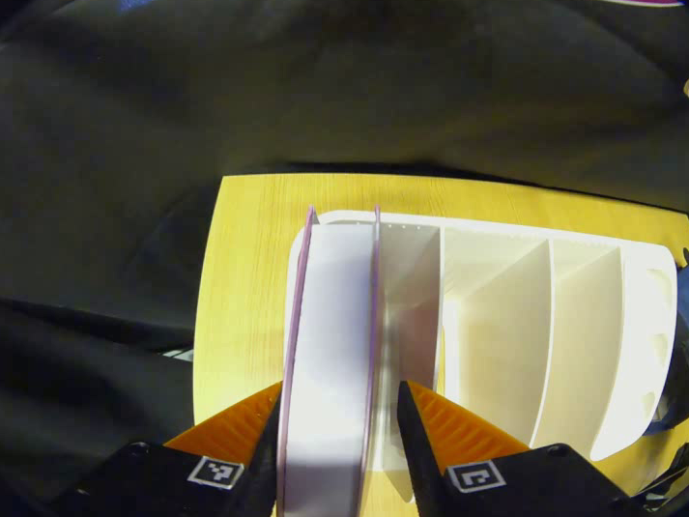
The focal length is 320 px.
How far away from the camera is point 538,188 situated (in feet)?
1.33

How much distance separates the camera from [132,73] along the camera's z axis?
159mm

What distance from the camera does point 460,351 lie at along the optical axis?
1.037 ft

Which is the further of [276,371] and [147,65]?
[276,371]

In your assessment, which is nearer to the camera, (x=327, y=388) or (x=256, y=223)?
(x=327, y=388)

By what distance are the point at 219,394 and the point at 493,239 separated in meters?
0.31

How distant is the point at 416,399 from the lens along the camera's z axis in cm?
11.9

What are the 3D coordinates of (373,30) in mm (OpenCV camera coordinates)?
(17, -165, 145)

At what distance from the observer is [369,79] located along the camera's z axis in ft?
0.65

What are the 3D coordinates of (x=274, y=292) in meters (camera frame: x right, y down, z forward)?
(-0.076, 0.042, 0.328)

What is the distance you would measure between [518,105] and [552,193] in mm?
276

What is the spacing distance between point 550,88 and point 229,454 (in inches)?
12.64

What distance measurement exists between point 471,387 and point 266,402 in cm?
24.0

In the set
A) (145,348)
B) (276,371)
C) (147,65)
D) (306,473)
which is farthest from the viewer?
(145,348)

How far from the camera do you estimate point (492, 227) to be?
0.579ft

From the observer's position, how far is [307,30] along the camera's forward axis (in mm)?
145

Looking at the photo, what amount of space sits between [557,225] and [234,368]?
19.43 inches

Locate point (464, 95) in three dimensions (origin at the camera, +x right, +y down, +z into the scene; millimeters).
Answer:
(96, -152, 205)

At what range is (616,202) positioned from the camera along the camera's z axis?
419 millimetres

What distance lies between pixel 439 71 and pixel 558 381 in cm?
32.4

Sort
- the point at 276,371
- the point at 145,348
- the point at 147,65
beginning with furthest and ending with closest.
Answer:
the point at 145,348, the point at 276,371, the point at 147,65

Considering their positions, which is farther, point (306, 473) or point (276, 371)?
point (276, 371)

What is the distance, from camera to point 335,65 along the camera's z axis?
18.0 cm
